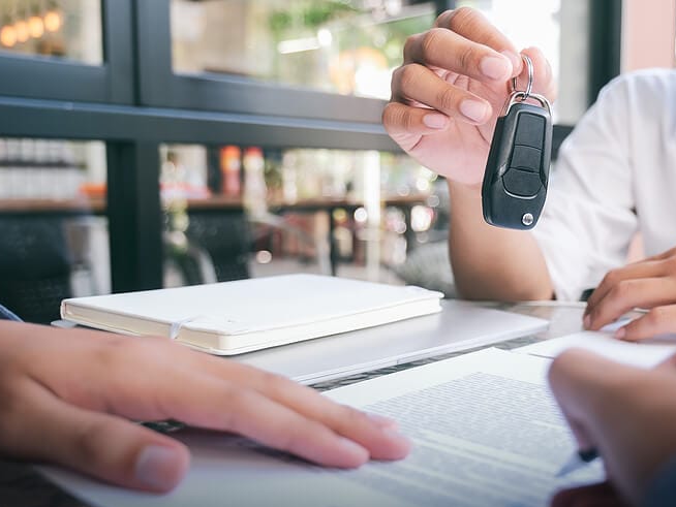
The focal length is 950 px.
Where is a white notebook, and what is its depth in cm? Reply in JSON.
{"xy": [252, 312], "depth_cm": 56.3}
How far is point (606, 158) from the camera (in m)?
0.924
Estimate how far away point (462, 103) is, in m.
0.604
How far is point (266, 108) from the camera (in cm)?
95.1
